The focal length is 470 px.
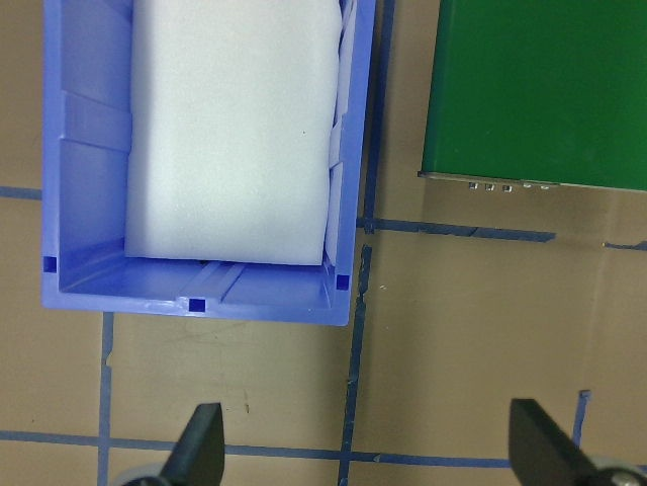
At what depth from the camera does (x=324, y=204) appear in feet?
1.338

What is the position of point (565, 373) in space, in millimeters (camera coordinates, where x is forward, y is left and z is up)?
(471, -240, -131)

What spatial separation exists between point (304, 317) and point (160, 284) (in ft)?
0.381

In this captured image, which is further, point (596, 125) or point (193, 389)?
point (193, 389)

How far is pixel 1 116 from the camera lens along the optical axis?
0.420 m

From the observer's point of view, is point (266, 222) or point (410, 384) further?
point (410, 384)

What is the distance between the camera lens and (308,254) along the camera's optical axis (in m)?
0.412

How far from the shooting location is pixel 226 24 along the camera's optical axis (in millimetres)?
387

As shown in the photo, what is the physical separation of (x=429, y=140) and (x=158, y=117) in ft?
0.739

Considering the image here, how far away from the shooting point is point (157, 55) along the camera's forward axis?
0.387 m

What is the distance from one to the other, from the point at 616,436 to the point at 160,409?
46.6 centimetres

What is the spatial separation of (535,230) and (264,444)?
34.1 centimetres

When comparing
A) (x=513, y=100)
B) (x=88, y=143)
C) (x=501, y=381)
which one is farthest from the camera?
(x=501, y=381)

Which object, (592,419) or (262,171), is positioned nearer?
(262,171)

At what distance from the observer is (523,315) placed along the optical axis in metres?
0.462

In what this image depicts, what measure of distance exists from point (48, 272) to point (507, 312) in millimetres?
395

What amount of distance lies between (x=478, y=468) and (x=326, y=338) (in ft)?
0.691

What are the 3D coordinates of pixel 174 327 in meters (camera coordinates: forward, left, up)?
(0.450, 0.147, -0.081)

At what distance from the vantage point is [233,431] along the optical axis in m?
0.466

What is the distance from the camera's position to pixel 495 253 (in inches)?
17.83

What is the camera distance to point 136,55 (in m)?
0.386

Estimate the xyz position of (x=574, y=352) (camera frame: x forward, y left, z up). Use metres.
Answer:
(0.469, -0.248, -0.110)

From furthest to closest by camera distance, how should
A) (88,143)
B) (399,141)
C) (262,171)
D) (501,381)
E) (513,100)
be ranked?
(501,381) → (399,141) → (262,171) → (513,100) → (88,143)
